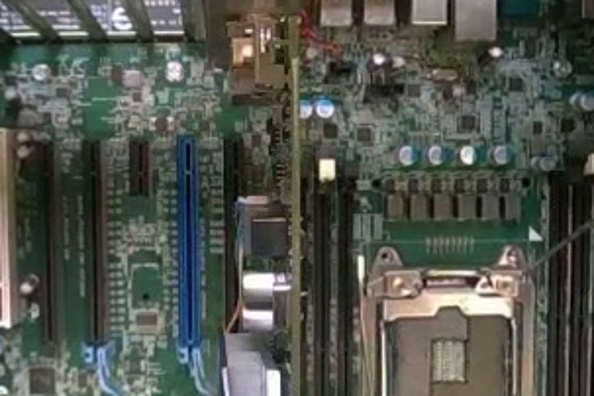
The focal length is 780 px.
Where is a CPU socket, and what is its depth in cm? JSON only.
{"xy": [447, 332], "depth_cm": 34.2}
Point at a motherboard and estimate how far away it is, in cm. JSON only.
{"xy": [465, 171], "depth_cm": 33.8}
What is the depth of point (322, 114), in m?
0.33
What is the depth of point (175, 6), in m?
0.28
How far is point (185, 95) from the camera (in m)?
0.34
